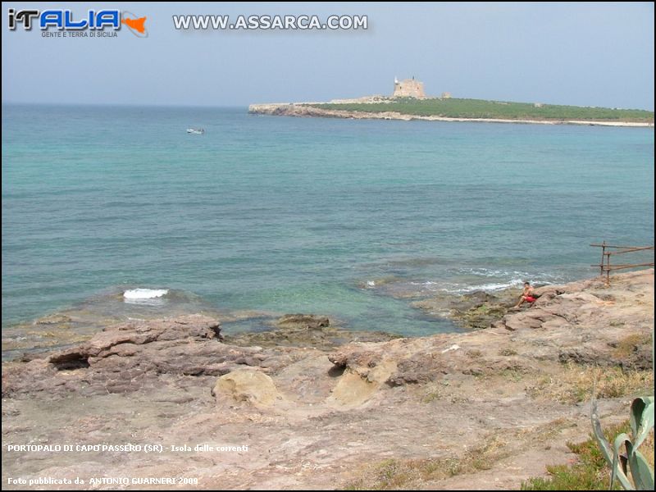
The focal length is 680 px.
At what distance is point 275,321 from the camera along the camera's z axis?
24.1m

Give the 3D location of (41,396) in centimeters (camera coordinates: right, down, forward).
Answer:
(-661, 347, 1569)

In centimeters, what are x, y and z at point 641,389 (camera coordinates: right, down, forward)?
(605, 278, 1312)

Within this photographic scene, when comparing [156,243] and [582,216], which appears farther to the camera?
[582,216]

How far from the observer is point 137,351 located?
17125 mm

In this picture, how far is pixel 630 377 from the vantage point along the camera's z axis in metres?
13.8

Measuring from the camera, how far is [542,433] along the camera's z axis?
37.5 ft

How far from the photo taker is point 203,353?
57.0 ft

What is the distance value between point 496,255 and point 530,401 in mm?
20600

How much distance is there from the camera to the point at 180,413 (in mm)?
14609

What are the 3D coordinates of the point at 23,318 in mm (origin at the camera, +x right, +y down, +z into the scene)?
(-10663, 2540, 23797)

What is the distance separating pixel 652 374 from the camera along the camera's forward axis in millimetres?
13773

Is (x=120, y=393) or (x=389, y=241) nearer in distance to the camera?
(x=120, y=393)

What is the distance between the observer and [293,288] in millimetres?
27969

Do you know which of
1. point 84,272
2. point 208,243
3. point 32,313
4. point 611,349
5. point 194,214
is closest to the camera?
point 611,349

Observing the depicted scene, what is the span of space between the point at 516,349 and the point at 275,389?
556 centimetres

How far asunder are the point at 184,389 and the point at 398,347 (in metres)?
5.25

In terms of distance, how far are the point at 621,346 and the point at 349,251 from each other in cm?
1987

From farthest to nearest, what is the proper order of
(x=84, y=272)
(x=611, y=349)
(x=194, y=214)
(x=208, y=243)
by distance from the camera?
(x=194, y=214) → (x=208, y=243) → (x=84, y=272) → (x=611, y=349)

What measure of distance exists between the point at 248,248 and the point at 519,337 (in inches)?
769

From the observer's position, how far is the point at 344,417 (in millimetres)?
13664

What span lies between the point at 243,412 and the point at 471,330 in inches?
433

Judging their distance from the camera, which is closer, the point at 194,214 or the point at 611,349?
the point at 611,349
